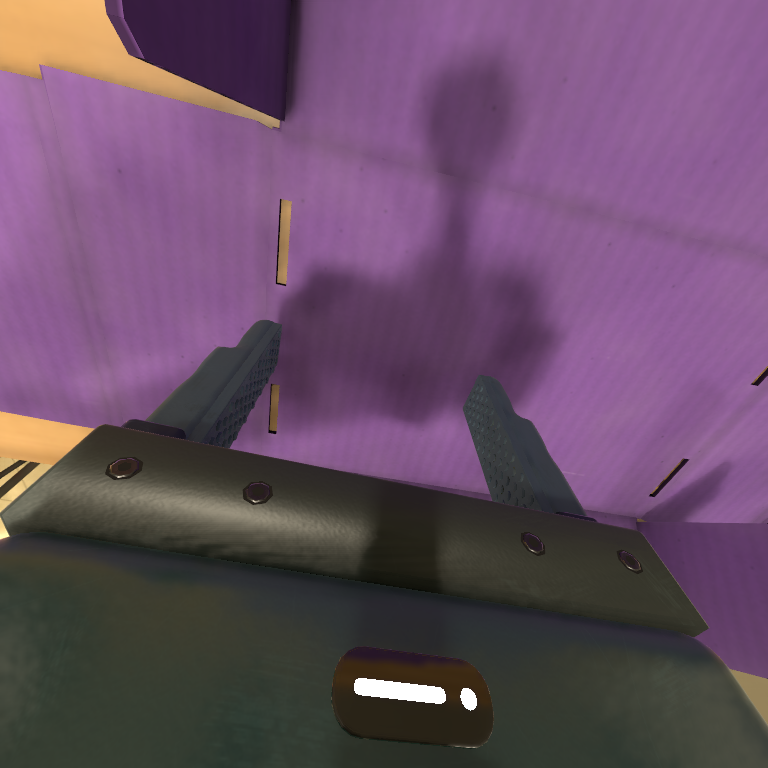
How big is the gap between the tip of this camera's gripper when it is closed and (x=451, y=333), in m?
0.042

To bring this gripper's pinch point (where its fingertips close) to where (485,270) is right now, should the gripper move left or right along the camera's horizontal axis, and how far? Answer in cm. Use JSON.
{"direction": "right", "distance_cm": 4.7}

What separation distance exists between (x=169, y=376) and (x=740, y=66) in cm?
26.4

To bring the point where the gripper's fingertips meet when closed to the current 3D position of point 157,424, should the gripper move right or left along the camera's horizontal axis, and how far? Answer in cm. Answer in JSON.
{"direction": "left", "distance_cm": 4.7}

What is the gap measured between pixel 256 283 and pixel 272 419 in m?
0.080

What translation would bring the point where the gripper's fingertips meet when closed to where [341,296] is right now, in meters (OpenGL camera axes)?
(-0.017, 0.034, -0.006)

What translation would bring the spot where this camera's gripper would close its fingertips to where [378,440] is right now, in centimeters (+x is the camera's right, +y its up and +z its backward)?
(-0.1, -4.0, -5.1)

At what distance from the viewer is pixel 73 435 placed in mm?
207

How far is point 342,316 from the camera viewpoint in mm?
163

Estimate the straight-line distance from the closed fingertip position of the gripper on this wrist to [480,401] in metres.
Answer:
0.046

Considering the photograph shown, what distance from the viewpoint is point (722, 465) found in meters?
0.212

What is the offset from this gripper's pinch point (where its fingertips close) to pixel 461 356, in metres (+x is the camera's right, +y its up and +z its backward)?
(0.042, 0.007, -0.021)

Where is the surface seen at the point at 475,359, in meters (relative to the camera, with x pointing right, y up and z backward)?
(0.047, 0.012, -0.175)

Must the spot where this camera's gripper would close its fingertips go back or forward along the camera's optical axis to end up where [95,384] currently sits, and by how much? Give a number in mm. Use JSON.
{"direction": "forward", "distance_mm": 32}

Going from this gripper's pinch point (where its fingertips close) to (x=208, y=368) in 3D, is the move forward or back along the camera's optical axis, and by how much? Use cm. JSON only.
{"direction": "back", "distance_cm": 5.0}

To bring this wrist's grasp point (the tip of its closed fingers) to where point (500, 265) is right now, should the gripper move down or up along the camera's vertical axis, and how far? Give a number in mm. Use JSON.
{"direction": "up", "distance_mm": 45}

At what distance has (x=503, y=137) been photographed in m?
0.127

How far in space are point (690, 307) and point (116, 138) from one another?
0.251 m

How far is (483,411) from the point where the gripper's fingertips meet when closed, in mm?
48

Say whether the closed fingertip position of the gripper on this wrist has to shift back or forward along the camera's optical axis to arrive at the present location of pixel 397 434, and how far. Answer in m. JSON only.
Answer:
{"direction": "forward", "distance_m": 0.048}
